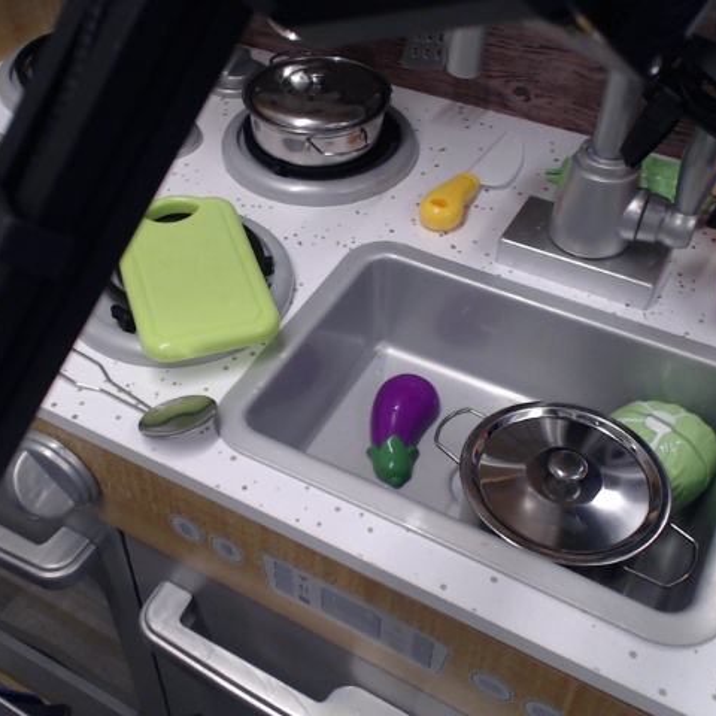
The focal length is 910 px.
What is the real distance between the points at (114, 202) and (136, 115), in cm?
1.6
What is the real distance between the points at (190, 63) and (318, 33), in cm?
2.2
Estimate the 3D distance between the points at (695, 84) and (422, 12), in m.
0.326
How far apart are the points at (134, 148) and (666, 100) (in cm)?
33.4
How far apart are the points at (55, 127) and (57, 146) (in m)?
0.004
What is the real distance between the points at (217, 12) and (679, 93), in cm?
32.8
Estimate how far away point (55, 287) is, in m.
0.158
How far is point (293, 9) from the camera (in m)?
0.146
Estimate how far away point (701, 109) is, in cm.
42.0
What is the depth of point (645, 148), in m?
0.443
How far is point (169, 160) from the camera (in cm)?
15.7
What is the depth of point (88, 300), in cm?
16.3
